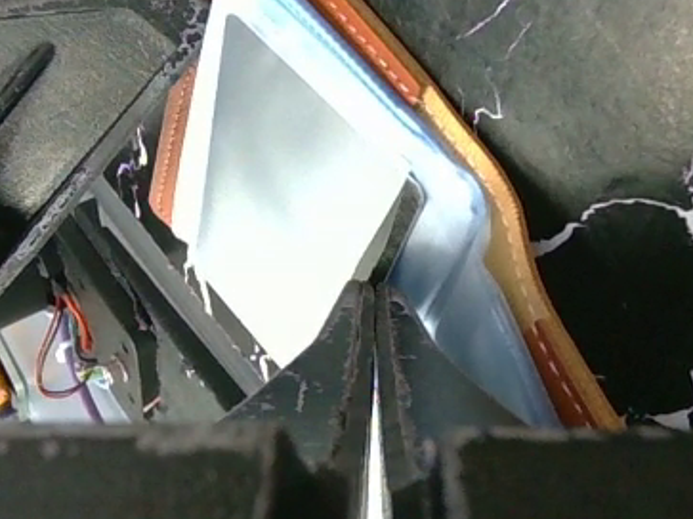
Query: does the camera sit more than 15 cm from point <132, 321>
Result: Yes.
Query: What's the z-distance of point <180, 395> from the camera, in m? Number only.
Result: 0.315
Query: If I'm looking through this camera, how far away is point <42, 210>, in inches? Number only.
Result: 6.7
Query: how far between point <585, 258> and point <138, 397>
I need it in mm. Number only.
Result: 279
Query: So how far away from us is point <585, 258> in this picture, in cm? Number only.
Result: 11.2
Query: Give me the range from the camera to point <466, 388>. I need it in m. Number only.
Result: 0.091
